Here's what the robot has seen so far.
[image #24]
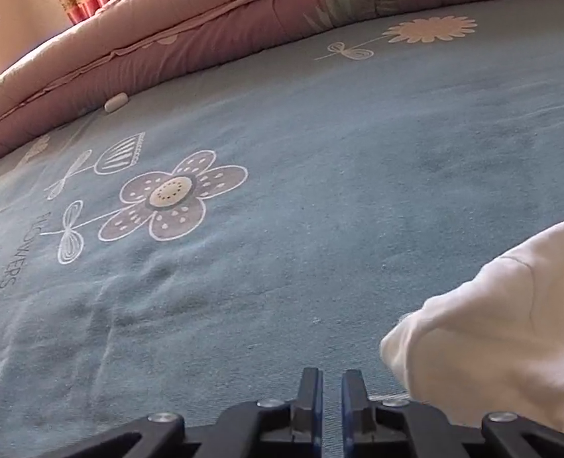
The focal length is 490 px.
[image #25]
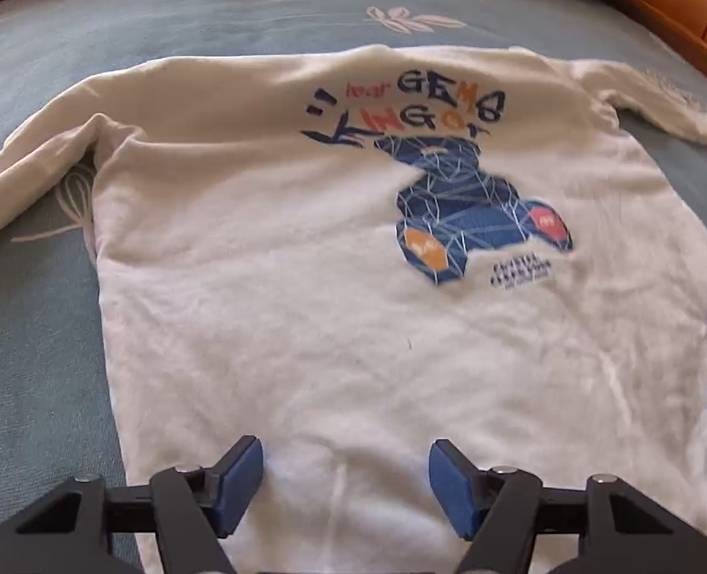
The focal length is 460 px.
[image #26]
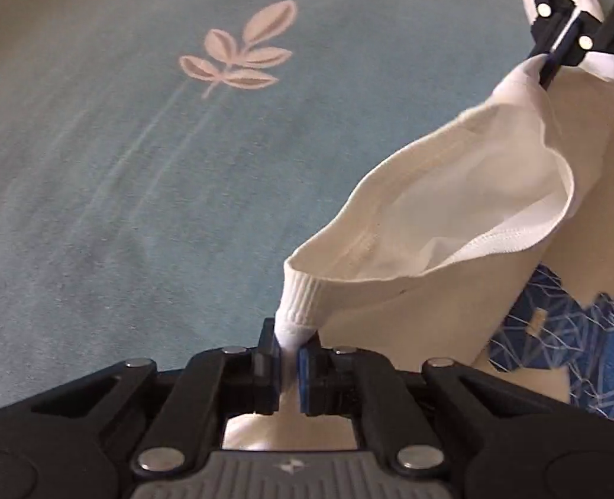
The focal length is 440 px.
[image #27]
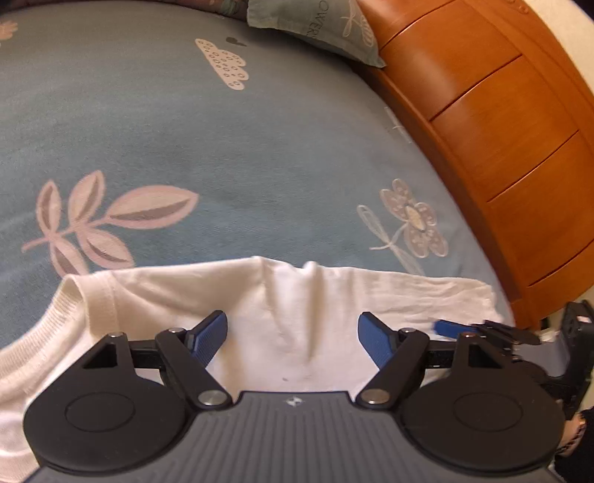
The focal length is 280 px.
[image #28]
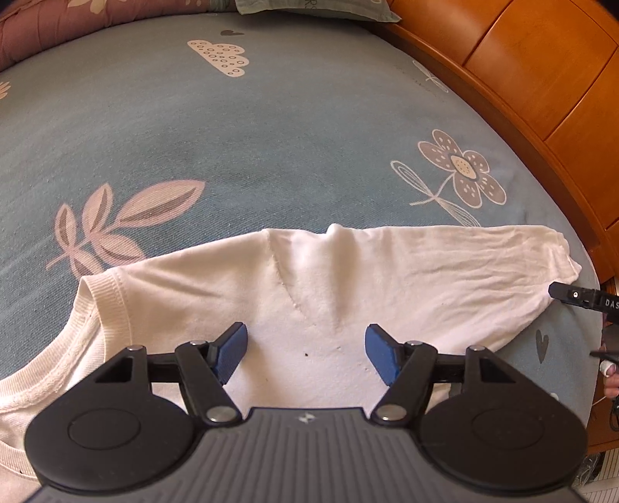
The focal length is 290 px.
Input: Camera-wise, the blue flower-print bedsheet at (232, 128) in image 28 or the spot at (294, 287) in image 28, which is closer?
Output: The spot at (294, 287) in image 28 is closest.
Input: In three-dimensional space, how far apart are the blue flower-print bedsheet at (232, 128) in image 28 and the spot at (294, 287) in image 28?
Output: The distance is about 157 millimetres.
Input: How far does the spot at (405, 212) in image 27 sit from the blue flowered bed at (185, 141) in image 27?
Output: That's roughly 325 millimetres.
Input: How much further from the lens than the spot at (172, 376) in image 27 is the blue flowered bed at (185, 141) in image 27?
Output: by 133 millimetres
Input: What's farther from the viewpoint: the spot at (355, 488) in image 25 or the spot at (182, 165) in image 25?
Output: I think the spot at (182, 165) in image 25.
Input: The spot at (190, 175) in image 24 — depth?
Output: Around 554 millimetres.
